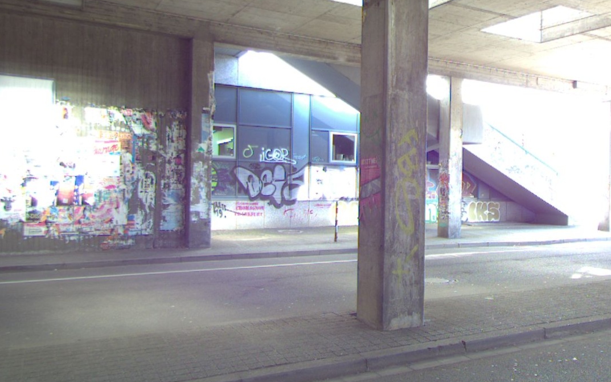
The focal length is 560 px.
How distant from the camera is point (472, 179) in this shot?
20449mm

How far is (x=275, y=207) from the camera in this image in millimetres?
17412

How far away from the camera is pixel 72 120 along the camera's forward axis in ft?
39.2

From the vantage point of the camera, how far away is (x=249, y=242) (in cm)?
1316

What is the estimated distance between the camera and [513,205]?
2137 centimetres

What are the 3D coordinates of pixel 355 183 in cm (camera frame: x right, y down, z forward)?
(50, -8, 554)

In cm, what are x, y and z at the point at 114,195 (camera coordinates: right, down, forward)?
(-391, 8, 1230)

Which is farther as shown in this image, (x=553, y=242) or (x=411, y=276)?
(x=553, y=242)

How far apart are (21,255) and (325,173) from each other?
9.16 m

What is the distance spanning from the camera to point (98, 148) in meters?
12.1

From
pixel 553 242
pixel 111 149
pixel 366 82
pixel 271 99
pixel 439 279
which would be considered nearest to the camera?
pixel 366 82

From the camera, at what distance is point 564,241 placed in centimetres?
1445

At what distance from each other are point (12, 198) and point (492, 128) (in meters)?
15.9

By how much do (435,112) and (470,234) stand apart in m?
3.55

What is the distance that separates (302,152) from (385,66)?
1256 cm

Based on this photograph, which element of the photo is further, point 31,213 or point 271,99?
point 271,99

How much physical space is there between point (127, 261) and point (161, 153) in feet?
8.19

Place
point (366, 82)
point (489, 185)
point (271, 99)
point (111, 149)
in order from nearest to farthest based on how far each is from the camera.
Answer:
point (366, 82) → point (111, 149) → point (271, 99) → point (489, 185)

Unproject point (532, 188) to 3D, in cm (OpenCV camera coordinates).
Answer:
(819, -7, 1932)

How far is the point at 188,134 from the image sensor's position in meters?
12.7

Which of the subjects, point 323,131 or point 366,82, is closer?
point 366,82

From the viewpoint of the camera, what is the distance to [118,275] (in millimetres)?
9269

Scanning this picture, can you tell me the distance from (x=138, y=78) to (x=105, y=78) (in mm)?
642
